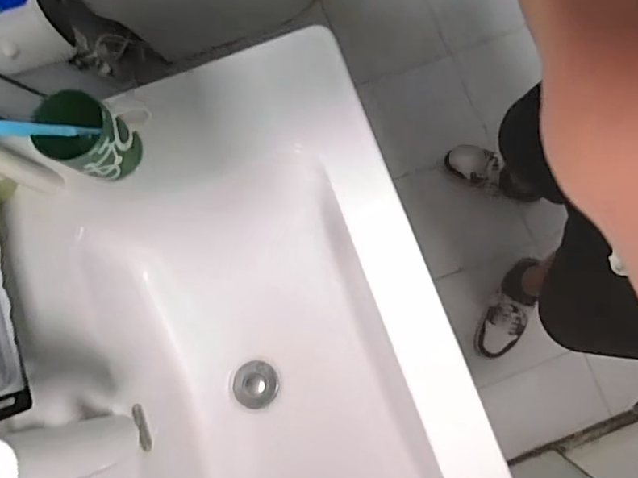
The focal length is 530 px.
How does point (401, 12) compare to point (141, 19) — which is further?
point (401, 12)

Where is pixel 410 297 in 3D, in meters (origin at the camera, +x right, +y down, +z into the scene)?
(0.113, 0.071, 0.639)

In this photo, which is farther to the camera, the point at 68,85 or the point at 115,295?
the point at 68,85

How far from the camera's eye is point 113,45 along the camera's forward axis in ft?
4.271

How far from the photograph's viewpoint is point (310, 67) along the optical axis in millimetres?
671

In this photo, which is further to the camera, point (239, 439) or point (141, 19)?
point (141, 19)

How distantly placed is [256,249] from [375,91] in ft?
2.502

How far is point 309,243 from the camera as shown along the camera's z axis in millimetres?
792

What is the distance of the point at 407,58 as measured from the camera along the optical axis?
1.438 metres

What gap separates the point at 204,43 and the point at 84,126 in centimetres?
88.9

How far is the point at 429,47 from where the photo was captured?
146.2 cm

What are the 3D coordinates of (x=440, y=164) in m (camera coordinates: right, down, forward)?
(0.325, -0.197, 1.366)

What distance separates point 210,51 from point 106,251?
91.0cm

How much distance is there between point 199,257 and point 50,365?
0.690 ft

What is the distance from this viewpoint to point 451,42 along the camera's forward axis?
147.5cm

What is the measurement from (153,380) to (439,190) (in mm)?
890

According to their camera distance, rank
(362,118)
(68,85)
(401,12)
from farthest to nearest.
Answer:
(401,12), (68,85), (362,118)

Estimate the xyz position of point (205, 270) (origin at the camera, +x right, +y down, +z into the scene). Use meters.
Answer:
(-0.153, 0.043, 0.765)

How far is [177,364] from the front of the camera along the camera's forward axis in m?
0.745

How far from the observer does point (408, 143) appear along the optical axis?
54.06 inches

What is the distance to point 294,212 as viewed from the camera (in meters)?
0.776

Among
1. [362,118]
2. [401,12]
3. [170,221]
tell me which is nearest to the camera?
[362,118]

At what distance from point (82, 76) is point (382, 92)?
689 millimetres
